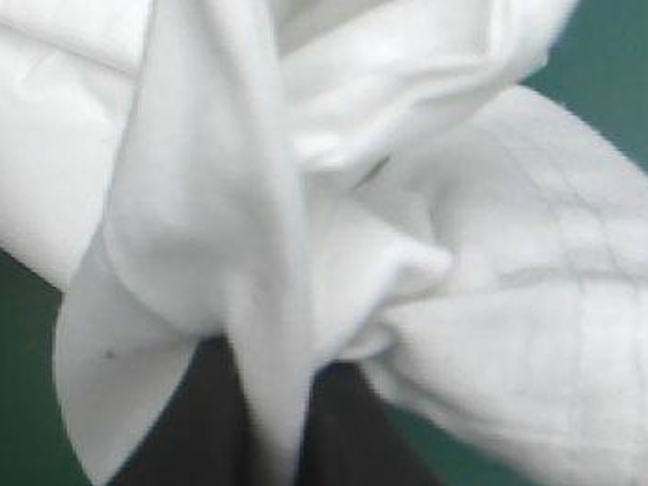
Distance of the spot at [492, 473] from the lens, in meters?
Around 0.317 m.

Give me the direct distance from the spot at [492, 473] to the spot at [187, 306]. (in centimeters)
It comes to 21.6 cm.

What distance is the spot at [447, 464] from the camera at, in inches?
Its depth is about 12.6 in.

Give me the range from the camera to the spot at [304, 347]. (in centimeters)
Somewhere near 10.8 cm.

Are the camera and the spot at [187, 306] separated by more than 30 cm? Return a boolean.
False

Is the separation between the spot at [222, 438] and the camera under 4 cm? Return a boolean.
False

